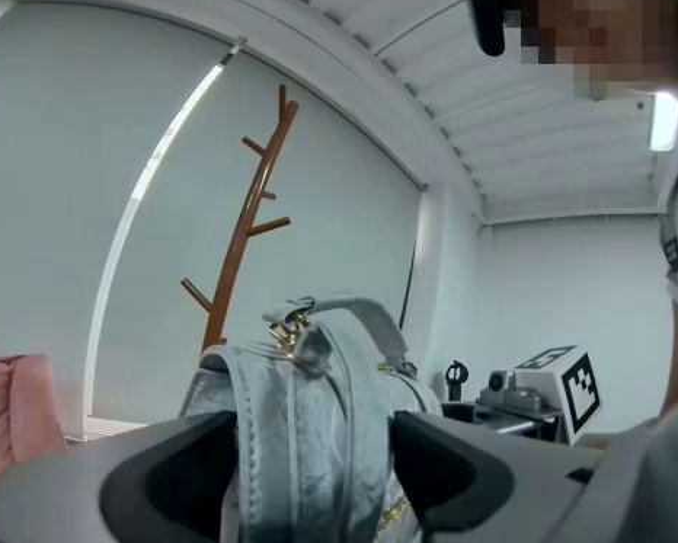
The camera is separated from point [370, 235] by 57.3 in.
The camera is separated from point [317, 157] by 48.2 in.
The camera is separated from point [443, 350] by 63.8 in.
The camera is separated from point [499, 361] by 74.0 in.
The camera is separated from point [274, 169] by 40.7 in.
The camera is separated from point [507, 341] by 75.7 in.
